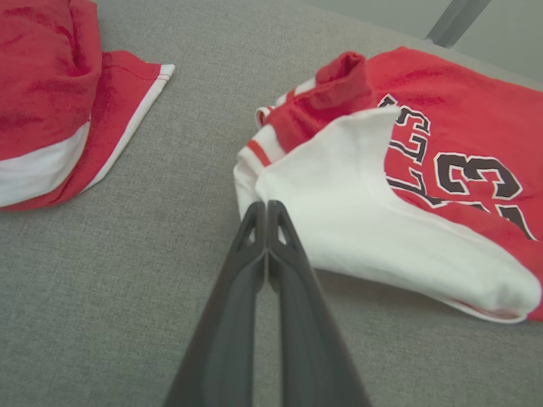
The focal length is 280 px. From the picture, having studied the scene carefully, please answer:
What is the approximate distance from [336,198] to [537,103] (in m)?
0.359

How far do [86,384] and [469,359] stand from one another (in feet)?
0.805

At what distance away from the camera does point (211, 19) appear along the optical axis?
285 mm

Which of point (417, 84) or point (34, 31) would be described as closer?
point (34, 31)

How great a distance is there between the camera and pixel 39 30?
5.74 inches

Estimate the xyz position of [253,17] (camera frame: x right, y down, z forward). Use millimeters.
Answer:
(-20, -212, 302)

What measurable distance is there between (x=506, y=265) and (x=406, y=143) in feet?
0.354

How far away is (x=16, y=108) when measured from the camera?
133 mm

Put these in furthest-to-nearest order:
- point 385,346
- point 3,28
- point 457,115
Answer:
point 457,115
point 385,346
point 3,28

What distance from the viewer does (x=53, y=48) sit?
0.489ft

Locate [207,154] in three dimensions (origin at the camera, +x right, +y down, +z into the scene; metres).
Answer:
(-0.049, -0.038, 0.209)

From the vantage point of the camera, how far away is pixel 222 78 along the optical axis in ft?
0.806

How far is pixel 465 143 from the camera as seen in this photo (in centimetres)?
26.1

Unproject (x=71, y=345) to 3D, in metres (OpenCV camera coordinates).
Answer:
(-0.115, 0.082, 0.151)

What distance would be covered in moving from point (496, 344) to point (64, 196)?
0.313 metres

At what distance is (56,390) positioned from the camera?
14.4 cm

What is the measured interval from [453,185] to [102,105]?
295mm

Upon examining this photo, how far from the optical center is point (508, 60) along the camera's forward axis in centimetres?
65.3

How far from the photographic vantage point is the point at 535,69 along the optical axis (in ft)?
2.149

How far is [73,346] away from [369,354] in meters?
0.180

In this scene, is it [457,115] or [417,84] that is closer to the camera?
[417,84]

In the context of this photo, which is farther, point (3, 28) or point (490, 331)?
point (490, 331)

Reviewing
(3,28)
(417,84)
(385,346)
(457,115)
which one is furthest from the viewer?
(457,115)
